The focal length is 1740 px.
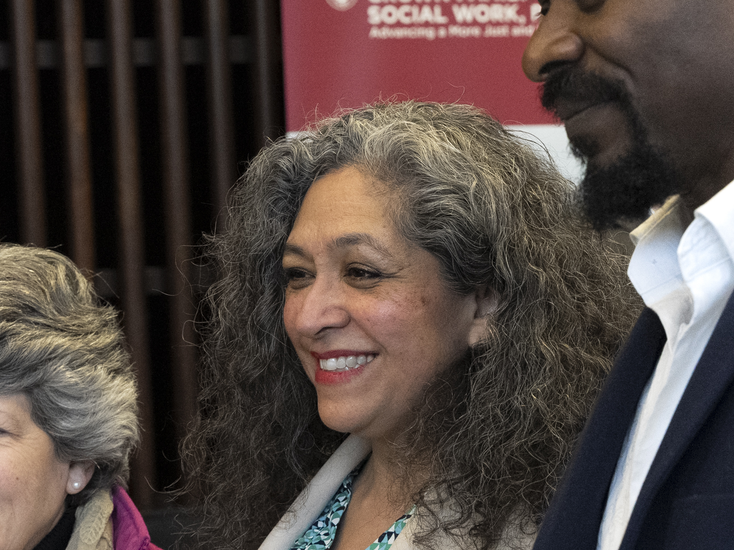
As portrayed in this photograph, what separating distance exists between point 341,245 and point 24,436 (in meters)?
0.54

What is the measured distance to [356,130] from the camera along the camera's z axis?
193 centimetres

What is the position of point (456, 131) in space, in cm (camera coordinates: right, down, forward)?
(10, -16, 193)

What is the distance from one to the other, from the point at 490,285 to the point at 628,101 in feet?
2.24

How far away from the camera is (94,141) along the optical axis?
167 inches

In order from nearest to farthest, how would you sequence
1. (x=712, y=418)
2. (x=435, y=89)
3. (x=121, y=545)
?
(x=712, y=418), (x=121, y=545), (x=435, y=89)

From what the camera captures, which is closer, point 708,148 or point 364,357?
point 708,148

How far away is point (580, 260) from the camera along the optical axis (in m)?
1.91

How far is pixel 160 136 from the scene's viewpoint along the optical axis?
4.04 m

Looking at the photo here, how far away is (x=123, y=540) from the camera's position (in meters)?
2.21

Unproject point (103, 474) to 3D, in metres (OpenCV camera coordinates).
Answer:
(-0.34, 0.26, 2.28)

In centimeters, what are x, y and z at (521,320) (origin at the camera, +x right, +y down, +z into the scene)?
(16, 5, 184)

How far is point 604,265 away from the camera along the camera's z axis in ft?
6.34

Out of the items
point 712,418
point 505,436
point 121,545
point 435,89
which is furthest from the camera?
point 435,89

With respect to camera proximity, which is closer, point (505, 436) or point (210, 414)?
point (505, 436)

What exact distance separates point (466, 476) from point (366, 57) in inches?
82.9

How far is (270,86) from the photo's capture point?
12.7 ft

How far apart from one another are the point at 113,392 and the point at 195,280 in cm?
190

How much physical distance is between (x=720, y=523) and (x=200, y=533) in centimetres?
119

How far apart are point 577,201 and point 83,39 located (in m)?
2.49

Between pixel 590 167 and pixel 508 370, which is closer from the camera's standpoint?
pixel 590 167

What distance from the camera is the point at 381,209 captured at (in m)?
1.86

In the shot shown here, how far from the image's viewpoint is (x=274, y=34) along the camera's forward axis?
3.90m
